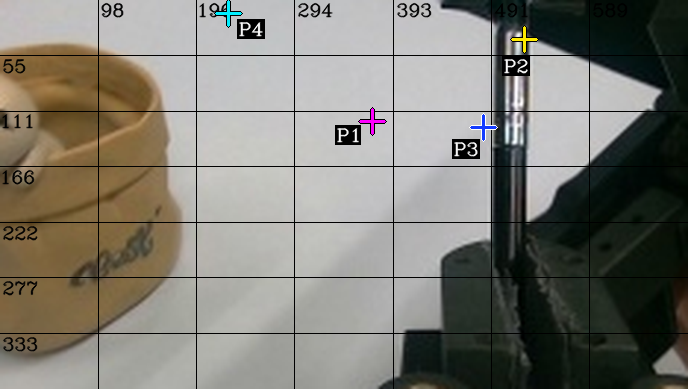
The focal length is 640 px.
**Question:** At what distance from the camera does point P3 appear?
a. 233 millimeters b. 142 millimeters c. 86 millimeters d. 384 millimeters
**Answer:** d.

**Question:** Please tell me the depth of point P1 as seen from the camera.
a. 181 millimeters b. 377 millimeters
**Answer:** b.

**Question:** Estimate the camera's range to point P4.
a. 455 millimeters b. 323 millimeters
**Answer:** a.

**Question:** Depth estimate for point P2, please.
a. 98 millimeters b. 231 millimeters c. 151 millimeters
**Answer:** a.

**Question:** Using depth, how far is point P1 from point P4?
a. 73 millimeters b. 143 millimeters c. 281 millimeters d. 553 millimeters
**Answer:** b.

